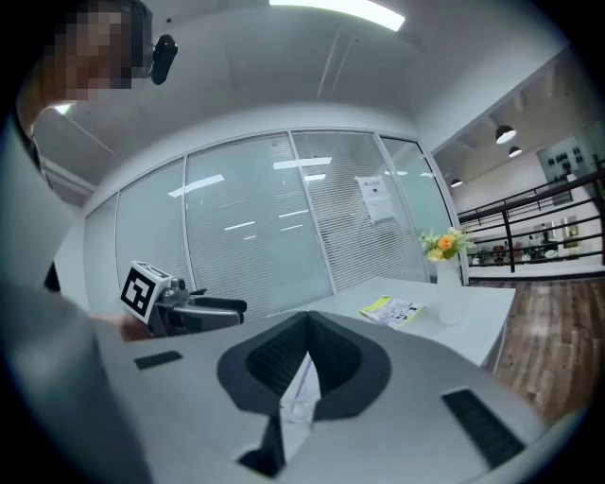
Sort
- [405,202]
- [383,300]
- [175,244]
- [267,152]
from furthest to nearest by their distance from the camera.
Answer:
1. [405,202]
2. [267,152]
3. [175,244]
4. [383,300]

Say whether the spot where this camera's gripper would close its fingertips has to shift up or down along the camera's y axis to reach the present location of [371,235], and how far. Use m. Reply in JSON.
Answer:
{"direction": "up", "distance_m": 0.102}

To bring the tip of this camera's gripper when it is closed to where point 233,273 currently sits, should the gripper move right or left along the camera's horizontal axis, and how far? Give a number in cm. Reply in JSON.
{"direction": "left", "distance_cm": 56.3}

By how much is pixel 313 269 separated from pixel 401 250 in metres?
0.93

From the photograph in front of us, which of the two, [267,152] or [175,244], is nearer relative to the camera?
[175,244]

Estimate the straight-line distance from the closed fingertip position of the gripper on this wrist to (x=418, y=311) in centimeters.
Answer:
63.8

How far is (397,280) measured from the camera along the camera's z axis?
0.95 meters

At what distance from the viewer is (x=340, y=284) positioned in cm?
114.5

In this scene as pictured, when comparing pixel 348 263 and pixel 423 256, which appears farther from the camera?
pixel 423 256

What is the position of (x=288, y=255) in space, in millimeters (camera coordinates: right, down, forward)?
(-138, 116, 1122)

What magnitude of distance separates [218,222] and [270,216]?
444 millimetres

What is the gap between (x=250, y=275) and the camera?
106.0cm

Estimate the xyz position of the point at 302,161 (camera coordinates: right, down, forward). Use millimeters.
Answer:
(-40, -769, 1263)

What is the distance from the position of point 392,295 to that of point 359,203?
87.3cm

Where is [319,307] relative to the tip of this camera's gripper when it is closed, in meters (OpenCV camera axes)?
(0.103, 0.408, 0.824)

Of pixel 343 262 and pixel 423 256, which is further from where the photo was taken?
pixel 423 256

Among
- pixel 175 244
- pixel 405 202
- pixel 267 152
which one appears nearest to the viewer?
pixel 175 244

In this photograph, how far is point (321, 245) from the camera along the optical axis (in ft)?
3.82

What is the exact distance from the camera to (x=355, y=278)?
1.17 meters

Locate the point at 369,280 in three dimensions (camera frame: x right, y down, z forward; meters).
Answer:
(0.561, 0.349, 1.186)

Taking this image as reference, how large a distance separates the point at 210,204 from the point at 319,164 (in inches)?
42.17

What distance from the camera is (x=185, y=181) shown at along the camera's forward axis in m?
1.07

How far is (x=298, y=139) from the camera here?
1303mm

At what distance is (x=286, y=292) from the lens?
1.08m

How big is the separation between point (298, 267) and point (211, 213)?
871 mm

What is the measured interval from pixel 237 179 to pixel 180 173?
66.5 cm

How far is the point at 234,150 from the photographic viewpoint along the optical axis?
118.8cm
